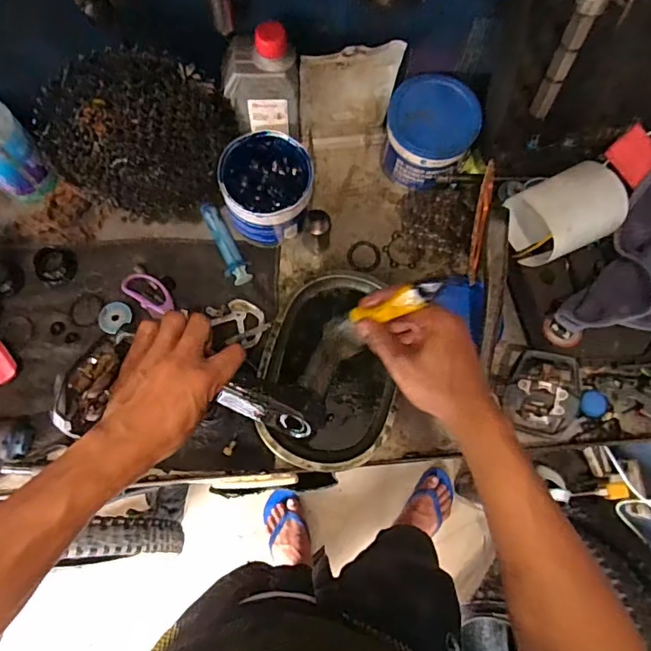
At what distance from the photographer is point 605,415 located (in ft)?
1.835

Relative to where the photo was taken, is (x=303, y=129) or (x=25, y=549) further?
(x=303, y=129)

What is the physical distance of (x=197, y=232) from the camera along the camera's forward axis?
0.626m

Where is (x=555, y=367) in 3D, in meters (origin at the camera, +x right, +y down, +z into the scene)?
(0.241, 0.044, 0.523)

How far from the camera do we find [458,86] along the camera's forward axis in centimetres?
56.8

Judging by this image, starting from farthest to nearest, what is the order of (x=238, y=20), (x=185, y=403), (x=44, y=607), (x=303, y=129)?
(x=44, y=607) > (x=303, y=129) > (x=238, y=20) > (x=185, y=403)

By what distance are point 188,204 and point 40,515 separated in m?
0.385

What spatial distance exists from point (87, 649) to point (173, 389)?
3.772 ft

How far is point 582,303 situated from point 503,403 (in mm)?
133

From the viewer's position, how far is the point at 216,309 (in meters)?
0.584

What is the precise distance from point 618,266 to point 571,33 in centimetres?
23.6

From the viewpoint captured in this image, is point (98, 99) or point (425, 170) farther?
point (425, 170)

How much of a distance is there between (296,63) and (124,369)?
1.121 ft

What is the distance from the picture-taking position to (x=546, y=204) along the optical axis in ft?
1.644

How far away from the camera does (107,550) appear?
32.28 inches

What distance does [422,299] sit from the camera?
0.424 metres

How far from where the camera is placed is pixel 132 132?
489 mm

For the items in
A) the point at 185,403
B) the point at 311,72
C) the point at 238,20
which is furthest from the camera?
the point at 311,72

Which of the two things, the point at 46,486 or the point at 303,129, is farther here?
the point at 303,129

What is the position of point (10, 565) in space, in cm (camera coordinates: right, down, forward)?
(-21.7, 16.6, 34.4)

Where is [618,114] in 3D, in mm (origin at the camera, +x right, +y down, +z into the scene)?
(348, -251, 592)

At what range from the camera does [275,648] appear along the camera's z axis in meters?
0.376

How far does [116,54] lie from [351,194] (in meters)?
0.302
